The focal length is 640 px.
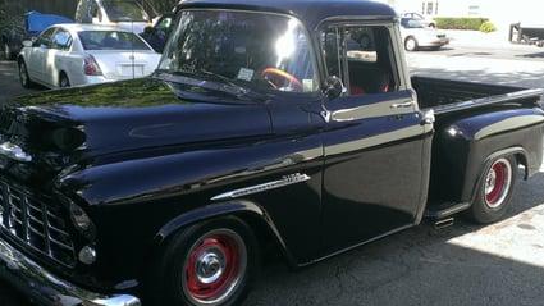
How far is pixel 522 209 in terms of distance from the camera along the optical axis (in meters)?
6.23

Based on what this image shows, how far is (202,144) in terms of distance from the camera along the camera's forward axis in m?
3.62

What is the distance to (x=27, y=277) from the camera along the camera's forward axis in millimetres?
3356

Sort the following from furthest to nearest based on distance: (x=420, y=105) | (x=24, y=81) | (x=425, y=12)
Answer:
(x=425, y=12)
(x=24, y=81)
(x=420, y=105)

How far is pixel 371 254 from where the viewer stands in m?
4.98

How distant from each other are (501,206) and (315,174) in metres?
2.63

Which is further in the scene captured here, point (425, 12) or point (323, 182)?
point (425, 12)

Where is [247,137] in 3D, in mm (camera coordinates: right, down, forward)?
(-143, -90, 3776)

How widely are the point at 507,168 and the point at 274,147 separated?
2946 millimetres

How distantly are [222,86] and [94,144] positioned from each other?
1.08 meters

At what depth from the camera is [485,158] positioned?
17.4ft

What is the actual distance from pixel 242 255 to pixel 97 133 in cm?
110

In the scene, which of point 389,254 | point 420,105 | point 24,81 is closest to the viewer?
point 389,254

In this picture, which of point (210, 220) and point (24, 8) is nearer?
point (210, 220)

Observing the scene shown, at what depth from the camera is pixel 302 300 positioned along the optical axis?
416cm

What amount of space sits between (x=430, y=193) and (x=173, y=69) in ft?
7.59

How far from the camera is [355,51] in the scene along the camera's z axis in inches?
178

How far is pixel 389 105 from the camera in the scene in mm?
4518

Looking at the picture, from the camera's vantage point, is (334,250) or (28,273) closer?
(28,273)

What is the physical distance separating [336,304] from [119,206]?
167 cm

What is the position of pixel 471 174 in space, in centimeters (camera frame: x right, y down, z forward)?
(163, 18, 520)

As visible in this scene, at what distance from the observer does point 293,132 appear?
3.94 m

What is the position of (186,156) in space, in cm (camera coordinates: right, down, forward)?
(-47, 2, 349)
